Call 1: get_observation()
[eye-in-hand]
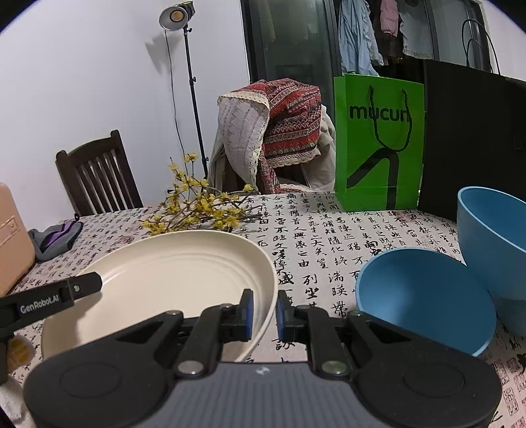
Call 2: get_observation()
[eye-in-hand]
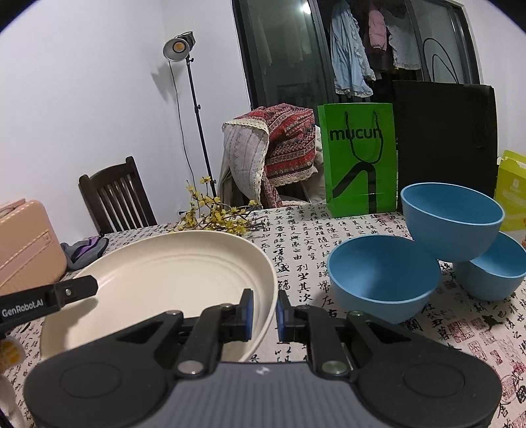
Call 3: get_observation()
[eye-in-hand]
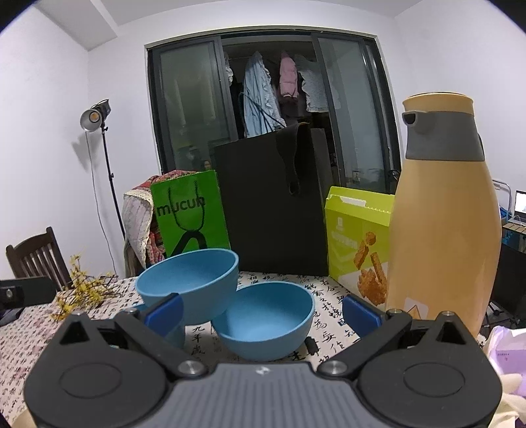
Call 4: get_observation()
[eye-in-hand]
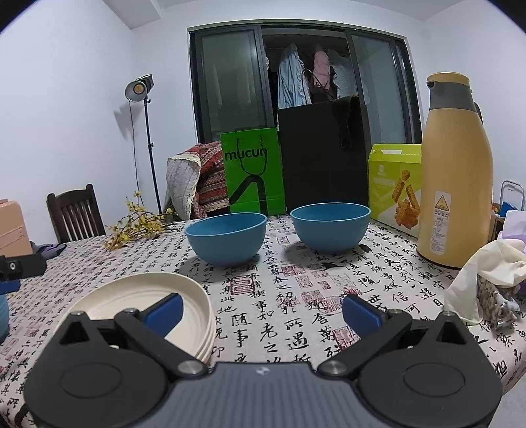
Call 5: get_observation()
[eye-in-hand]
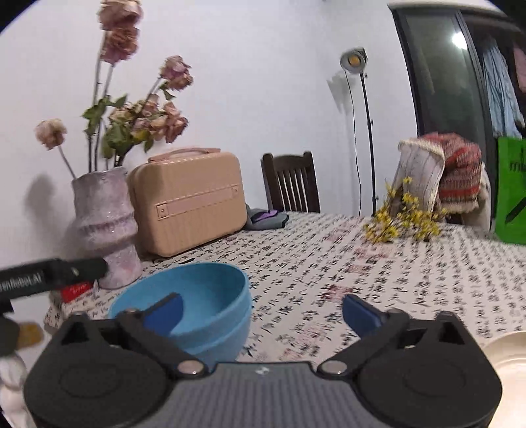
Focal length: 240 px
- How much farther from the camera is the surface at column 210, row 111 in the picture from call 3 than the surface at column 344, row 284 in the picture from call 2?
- 161 centimetres
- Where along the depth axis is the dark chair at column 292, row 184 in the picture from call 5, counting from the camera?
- 121 centimetres
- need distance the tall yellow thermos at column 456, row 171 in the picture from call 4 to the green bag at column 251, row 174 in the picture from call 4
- 57 centimetres
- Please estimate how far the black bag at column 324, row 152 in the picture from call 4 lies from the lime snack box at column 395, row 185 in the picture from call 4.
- 23 centimetres
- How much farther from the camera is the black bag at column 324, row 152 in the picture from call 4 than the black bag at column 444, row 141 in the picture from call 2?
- 24 centimetres
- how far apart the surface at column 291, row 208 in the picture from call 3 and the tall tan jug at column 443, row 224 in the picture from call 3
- 37 centimetres
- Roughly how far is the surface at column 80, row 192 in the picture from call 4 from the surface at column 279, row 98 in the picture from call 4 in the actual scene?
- 241 centimetres
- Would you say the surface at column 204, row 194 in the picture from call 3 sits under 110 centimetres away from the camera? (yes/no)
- yes
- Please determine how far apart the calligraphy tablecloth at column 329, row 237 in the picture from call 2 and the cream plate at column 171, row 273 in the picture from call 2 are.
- 38 centimetres
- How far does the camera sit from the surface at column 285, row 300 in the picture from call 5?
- 37 centimetres
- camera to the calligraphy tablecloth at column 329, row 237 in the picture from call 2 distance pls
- 51 centimetres
